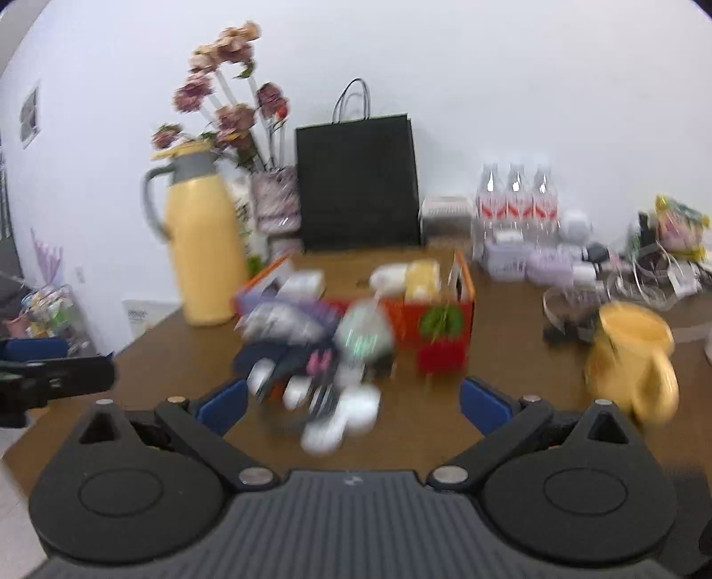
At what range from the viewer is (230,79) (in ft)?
2.257

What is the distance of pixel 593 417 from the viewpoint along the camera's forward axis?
67mm

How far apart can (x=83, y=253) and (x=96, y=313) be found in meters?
0.317

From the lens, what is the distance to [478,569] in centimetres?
3.2

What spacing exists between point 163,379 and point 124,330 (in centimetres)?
118.1

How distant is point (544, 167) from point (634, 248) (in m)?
0.298

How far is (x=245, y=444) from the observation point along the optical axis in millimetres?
285

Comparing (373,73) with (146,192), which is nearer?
(146,192)

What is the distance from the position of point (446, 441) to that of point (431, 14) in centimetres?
80.1

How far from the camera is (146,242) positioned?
3.325 ft

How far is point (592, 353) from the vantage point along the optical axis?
0.965 feet

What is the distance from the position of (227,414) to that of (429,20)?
805 mm

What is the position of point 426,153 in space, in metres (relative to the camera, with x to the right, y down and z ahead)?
(0.157, -0.314, 0.674)

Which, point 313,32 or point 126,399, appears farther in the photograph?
point 313,32

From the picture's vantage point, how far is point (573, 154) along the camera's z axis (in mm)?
572

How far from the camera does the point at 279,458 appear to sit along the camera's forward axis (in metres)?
0.270

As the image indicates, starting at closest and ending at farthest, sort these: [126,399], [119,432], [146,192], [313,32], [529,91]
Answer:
[119,432] → [126,399] → [146,192] → [529,91] → [313,32]

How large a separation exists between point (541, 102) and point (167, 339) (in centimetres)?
87.7

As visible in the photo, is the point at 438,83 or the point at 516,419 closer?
the point at 516,419

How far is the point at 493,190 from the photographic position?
0.652 meters

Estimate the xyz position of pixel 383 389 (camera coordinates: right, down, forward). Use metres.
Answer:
(0.031, 0.100, 0.349)

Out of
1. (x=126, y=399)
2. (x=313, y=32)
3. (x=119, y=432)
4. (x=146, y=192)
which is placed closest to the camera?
(x=119, y=432)

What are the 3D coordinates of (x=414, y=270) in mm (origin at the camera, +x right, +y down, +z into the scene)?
(97, -42, 530)
